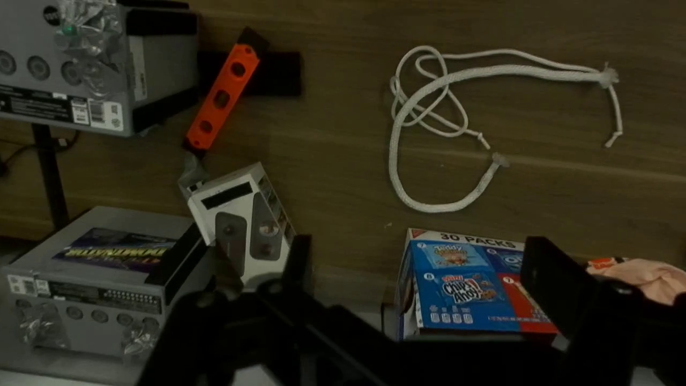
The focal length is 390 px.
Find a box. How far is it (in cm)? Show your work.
Position in the image: (234, 204)
Edges: (212, 244), (283, 209)
Apparent span = √((283 − 212)² + (244 − 209)²) = 79 px
Actual span ≈ 13.7 cm
Distance from the camera = focal length × actual span / apparent span = 390 × 13.7 / 79 = 67.6 cm
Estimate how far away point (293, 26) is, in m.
0.584
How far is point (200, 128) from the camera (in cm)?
63.0
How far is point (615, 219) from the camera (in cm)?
66.9
